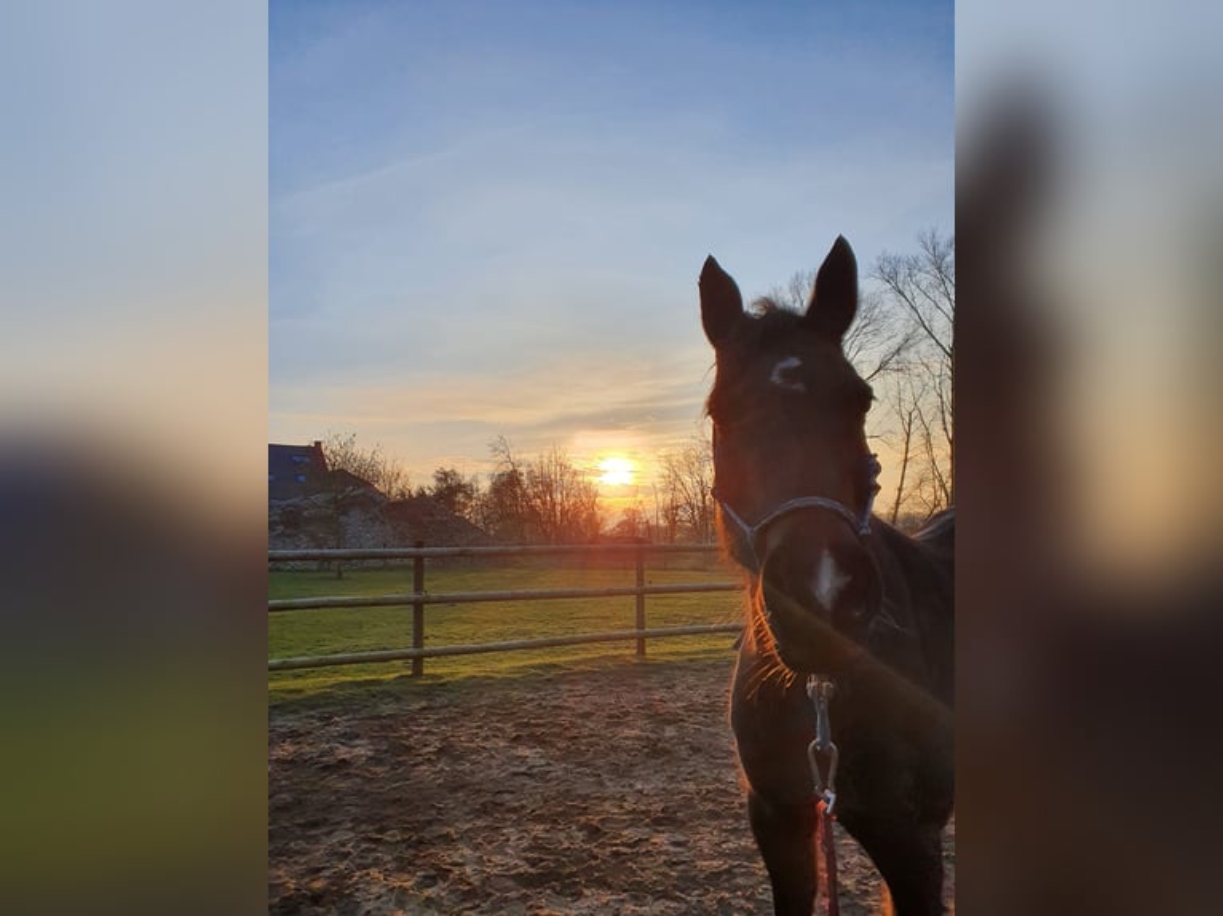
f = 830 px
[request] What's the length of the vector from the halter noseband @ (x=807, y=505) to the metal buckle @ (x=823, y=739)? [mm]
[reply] 299 millimeters
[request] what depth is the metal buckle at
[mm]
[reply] 1014 millimeters
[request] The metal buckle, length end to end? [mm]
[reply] 177 millimeters
